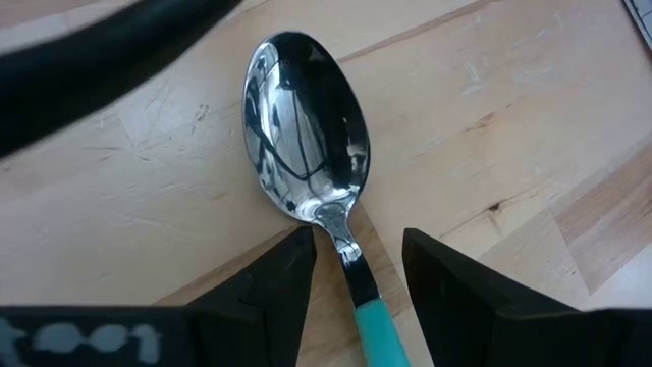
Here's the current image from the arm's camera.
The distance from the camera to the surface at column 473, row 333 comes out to 2.6 in.
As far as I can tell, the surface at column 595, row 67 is 4.6 in from the camera.
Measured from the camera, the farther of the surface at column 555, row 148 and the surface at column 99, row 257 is the surface at column 555, row 148.
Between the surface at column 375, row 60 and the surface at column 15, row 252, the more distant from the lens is the surface at column 375, row 60.
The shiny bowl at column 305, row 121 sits 3.5 in from the camera.
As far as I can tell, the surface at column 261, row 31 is 3.6 in from the camera.
